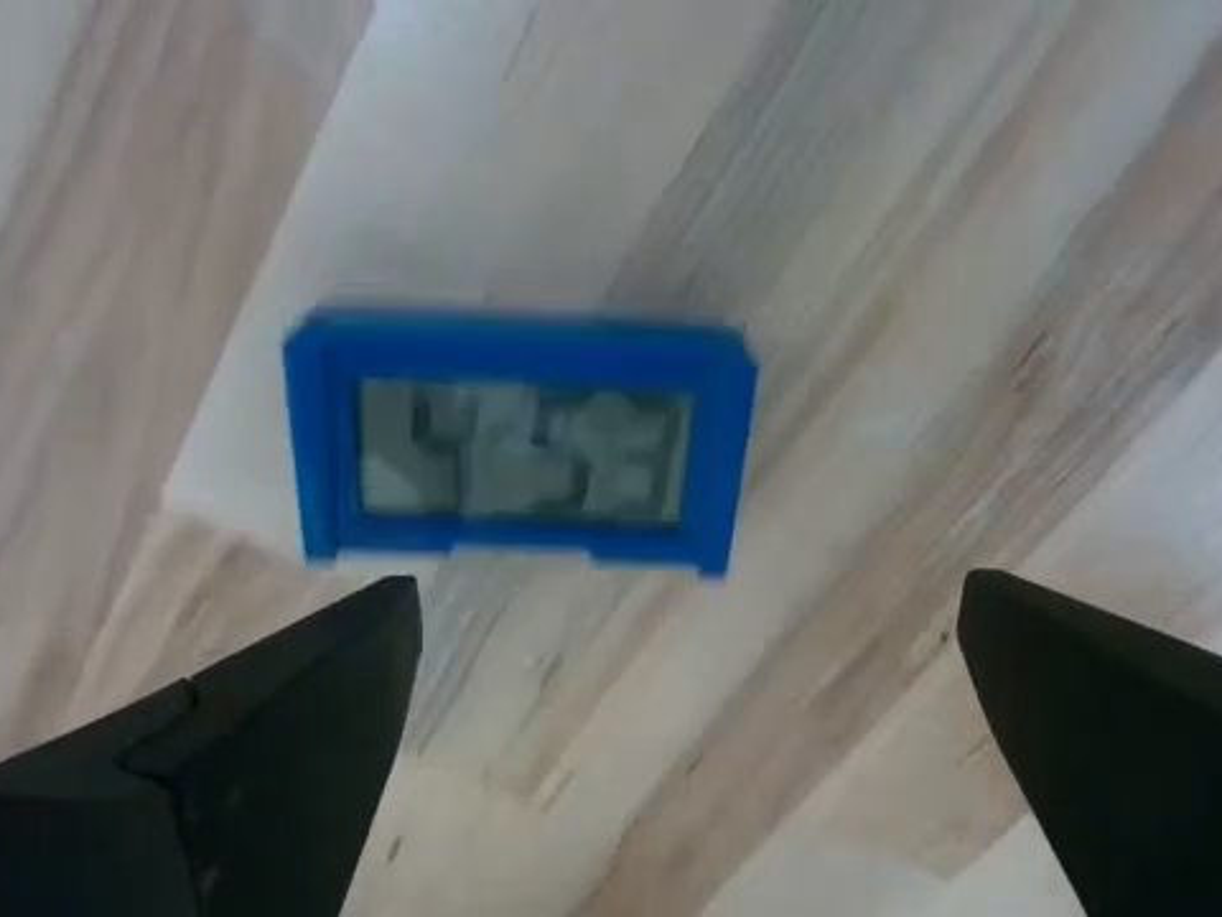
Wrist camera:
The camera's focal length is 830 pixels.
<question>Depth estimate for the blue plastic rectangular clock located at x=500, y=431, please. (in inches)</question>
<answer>approximately 4.6 in</answer>
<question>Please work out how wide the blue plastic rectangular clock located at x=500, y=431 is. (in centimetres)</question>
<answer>approximately 3.3 cm</answer>
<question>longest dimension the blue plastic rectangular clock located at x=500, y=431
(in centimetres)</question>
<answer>approximately 6.4 cm</answer>
